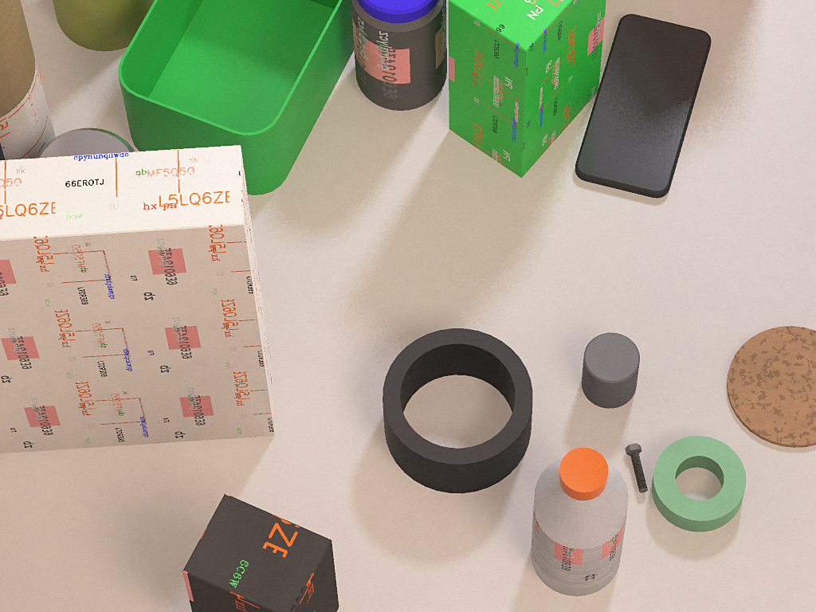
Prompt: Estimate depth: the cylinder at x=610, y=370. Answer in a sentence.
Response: The camera is separated from the cylinder at x=610, y=370 by 184 centimeters.

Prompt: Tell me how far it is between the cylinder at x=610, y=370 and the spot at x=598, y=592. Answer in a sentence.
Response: Between the cylinder at x=610, y=370 and the spot at x=598, y=592, the distance is 15 centimeters.

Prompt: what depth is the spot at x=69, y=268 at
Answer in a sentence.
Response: From the viewpoint of this photo, the spot at x=69, y=268 is 164 centimeters away.

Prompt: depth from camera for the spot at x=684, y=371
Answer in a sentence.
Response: The estimated depth of the spot at x=684, y=371 from the camera is 188 centimeters.

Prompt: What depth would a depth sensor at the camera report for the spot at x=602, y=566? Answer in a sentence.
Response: In this image, the depth of the spot at x=602, y=566 is roughly 177 centimeters.

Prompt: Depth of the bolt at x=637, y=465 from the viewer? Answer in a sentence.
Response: From the viewpoint of this photo, the bolt at x=637, y=465 is 184 centimeters away.

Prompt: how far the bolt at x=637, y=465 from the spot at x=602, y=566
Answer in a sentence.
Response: The real-world distance between the bolt at x=637, y=465 and the spot at x=602, y=566 is approximately 10 centimeters.

